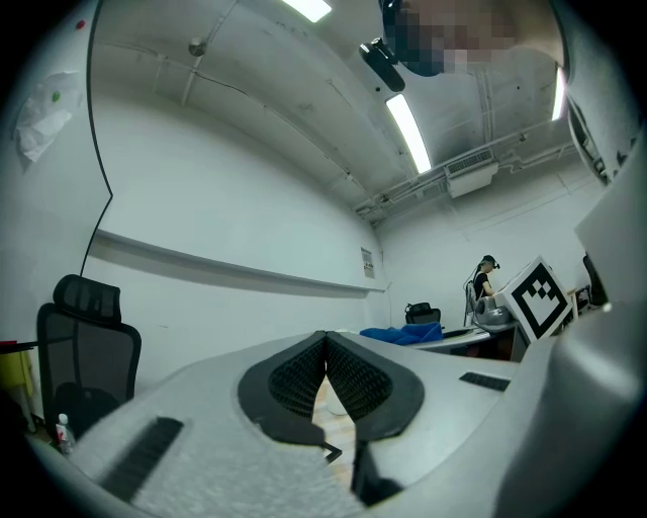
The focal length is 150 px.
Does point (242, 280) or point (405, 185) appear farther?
point (405, 185)

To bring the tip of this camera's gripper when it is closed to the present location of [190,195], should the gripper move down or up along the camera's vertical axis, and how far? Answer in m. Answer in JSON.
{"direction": "up", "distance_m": 0.523}

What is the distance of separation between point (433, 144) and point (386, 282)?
8.681ft

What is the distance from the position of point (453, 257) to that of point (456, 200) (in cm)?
116.0

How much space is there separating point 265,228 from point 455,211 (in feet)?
10.738

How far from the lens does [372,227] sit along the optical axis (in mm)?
3431

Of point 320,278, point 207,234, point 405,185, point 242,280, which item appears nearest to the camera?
point 207,234

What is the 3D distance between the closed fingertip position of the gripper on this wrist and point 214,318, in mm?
1225

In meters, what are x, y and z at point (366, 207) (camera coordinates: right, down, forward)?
(0.869, -0.989, 2.934)

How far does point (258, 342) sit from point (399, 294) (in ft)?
8.468

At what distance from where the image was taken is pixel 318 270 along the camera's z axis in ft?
5.569

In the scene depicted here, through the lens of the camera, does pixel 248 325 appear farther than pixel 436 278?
No

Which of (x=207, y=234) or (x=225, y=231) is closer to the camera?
(x=207, y=234)

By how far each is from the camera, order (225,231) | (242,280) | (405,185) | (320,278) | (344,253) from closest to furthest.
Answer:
(225,231) → (242,280) → (320,278) → (344,253) → (405,185)

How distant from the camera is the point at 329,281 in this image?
1.757 meters

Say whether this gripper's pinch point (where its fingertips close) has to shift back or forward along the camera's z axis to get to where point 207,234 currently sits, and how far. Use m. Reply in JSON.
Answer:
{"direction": "forward", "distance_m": 0.846}

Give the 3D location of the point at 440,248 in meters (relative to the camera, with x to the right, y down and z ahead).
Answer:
(2.154, -0.157, 2.410)

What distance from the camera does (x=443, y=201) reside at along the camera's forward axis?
2.511m

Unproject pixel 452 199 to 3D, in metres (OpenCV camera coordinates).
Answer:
(2.557, -1.133, 2.389)

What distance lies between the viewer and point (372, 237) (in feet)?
10.554

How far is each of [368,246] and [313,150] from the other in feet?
6.320

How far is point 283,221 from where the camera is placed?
1540 mm

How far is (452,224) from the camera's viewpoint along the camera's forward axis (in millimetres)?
2331

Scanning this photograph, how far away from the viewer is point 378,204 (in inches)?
110.13

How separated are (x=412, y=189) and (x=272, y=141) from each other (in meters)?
2.540

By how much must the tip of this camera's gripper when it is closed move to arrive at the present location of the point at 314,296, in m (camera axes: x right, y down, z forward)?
(-0.105, 0.411, 1.616)

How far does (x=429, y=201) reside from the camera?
8.888ft
